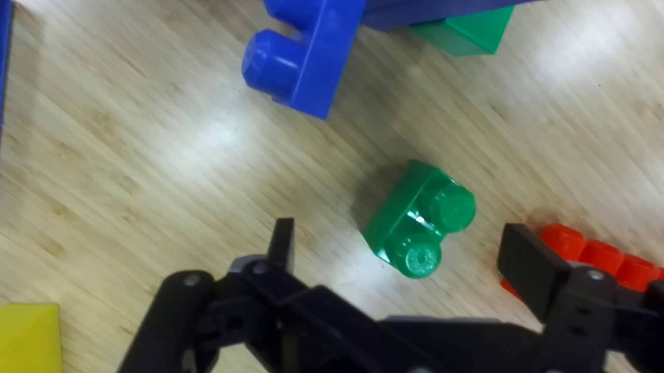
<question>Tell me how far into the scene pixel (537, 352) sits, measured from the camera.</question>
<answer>7.6 cm.</answer>
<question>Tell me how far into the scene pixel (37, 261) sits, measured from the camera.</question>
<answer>24.1 cm.</answer>
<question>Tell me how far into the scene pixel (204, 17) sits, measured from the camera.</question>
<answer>22.3 cm.</answer>
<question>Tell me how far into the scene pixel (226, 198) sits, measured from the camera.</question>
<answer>24.5 cm.</answer>
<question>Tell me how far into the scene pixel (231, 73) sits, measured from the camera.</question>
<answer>23.1 cm.</answer>
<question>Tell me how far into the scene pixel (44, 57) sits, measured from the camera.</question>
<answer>21.8 cm.</answer>
